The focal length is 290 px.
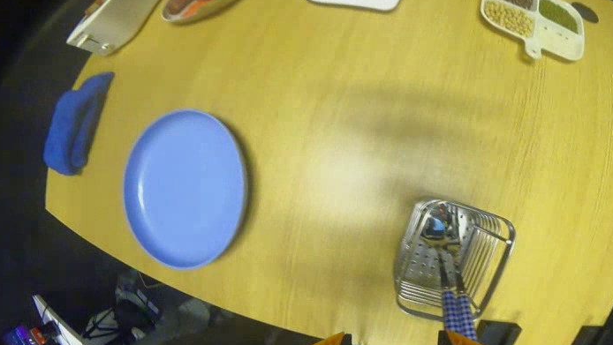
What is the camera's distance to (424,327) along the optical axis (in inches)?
10.50

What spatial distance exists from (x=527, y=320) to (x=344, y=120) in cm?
36.4

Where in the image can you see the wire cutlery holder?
(453, 258)

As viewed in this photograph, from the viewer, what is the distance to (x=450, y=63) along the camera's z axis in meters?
0.29

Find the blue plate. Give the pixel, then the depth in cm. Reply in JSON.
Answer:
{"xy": [184, 187], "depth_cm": 36.1}

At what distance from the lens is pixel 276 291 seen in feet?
1.03

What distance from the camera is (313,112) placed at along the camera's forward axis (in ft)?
1.07

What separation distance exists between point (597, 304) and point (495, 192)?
259mm

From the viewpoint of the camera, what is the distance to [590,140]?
0.23 meters

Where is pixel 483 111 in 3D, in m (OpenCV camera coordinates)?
(0.190, -0.089, 0.278)

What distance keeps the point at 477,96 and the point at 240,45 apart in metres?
0.32

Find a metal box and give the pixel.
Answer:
[117,12]

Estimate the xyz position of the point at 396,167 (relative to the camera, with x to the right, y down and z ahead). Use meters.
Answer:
(0.094, -0.008, 0.297)

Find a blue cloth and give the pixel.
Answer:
(75, 123)

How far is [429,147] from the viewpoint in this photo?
0.29 metres

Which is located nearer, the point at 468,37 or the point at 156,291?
the point at 468,37

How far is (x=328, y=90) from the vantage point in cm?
32.6

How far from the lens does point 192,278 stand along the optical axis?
351mm

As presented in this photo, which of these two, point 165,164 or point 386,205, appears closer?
point 386,205

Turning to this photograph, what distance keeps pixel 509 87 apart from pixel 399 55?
0.14 metres

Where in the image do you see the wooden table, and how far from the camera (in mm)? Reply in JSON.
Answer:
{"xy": [374, 125], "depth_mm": 307}

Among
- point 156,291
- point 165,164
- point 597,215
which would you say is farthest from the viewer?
point 156,291

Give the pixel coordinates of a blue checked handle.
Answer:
[458,311]
